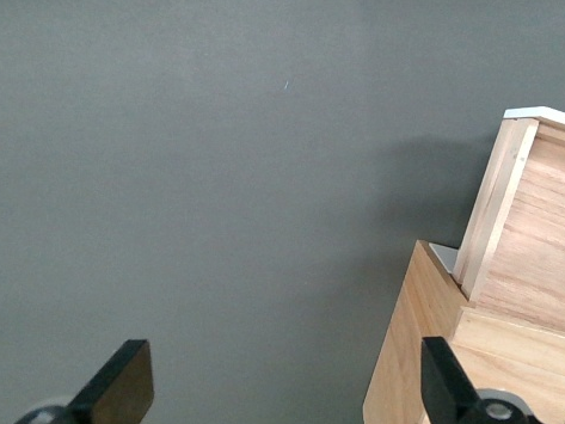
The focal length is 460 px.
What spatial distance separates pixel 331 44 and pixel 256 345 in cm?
41.1

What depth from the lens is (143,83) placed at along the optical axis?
0.576 m

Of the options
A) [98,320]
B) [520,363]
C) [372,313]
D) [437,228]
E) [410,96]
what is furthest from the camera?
[98,320]

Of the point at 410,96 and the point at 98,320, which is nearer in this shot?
the point at 410,96

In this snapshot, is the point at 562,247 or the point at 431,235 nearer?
the point at 562,247

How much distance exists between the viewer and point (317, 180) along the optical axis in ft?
1.919

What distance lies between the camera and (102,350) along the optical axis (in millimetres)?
678

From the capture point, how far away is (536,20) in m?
0.510

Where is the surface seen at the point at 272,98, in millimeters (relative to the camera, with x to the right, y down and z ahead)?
(-11, -139, 565)

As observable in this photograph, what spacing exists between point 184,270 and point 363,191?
0.855ft

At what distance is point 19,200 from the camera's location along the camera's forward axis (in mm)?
633

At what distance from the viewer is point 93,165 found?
0.610 meters

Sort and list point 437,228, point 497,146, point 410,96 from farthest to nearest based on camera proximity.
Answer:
point 437,228 > point 410,96 > point 497,146

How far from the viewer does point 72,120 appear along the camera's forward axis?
0.598 metres

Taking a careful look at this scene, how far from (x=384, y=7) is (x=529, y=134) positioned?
0.797ft

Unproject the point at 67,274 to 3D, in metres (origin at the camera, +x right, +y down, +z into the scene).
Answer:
(-0.290, 0.084, 0.653)

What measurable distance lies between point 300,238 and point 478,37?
12.92 inches

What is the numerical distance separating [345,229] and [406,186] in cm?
9.5

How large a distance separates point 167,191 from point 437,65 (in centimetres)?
37.2

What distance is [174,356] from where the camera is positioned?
0.669 metres

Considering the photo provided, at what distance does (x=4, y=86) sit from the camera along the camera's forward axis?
596mm

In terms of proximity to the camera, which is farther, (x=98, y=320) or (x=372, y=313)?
(x=98, y=320)

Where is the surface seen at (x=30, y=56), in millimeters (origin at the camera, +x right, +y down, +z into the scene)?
(-309, -192, 583)
